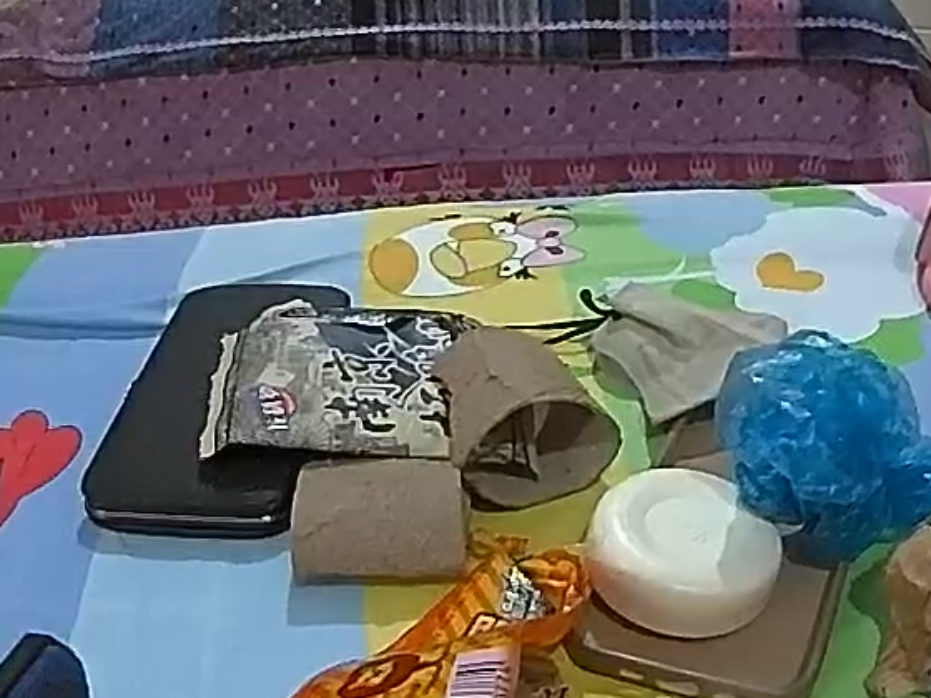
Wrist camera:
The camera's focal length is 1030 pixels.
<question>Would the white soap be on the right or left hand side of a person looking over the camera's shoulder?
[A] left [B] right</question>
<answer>B</answer>
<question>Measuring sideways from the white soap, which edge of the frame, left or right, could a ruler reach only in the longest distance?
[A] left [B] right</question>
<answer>A</answer>
